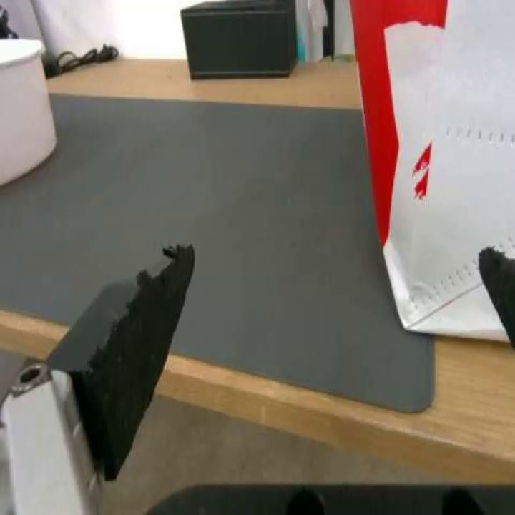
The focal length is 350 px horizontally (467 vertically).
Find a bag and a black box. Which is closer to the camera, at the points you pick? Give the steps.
Bag: pixel (508, 109), depth ≈ 16.3 cm
Black box: pixel (236, 38), depth ≈ 65.9 cm
Compare the depths: 16.3 < 65.9
Closer: bag
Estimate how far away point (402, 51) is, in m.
0.18
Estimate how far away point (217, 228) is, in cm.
32.5
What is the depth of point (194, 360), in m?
0.23
